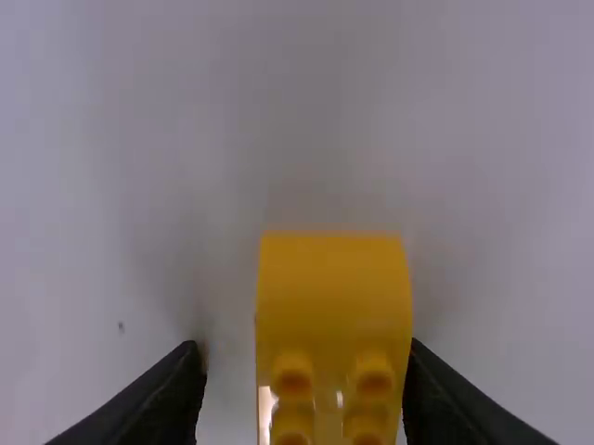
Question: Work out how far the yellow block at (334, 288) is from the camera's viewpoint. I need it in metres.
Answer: Roughly 0.073 m from the viewpoint.

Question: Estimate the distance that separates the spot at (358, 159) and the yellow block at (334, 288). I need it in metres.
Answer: It's about 0.029 m.

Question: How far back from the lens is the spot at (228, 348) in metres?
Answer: It's about 0.096 m away.

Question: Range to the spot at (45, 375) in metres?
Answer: Around 0.098 m.

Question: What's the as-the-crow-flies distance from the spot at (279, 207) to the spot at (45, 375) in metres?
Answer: roughly 0.080 m

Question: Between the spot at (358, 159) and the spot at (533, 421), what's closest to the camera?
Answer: The spot at (358, 159) is closer to the camera.

